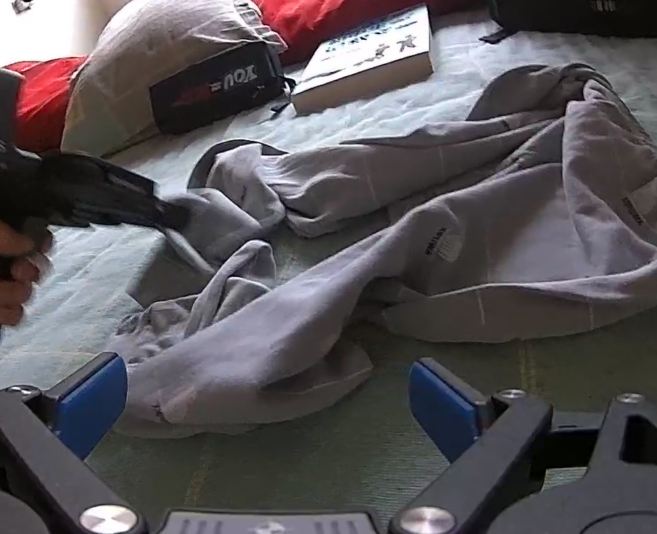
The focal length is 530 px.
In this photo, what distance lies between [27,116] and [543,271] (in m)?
1.09

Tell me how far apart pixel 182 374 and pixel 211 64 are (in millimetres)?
625

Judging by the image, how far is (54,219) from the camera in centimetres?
30.4

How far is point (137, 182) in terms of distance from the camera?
0.32m

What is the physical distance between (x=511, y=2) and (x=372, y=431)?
0.62m

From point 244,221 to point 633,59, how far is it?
0.43 m

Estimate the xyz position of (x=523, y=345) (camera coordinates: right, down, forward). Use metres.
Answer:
(0.097, 0.039, 0.255)

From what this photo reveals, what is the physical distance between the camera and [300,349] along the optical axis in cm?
23.7

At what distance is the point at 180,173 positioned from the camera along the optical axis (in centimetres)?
63.5

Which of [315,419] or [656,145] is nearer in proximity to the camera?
[315,419]

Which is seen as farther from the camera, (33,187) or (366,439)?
(33,187)

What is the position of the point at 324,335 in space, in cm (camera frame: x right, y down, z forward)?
(-0.2, 3.1, 24.5)

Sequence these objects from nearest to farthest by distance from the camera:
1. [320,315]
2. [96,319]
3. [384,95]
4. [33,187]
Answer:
[320,315] < [33,187] < [96,319] < [384,95]

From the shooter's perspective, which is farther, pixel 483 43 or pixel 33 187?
pixel 483 43

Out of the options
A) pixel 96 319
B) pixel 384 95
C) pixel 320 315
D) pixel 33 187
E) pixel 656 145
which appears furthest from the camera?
pixel 384 95

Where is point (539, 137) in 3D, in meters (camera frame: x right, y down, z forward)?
(0.151, -0.089, 0.354)

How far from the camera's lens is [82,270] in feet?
1.63

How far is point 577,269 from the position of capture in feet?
0.92

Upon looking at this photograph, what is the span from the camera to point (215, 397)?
0.764ft

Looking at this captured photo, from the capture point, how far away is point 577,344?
0.24 meters

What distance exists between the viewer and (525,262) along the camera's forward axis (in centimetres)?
29.6

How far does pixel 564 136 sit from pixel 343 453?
0.24m

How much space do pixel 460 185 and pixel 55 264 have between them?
424mm
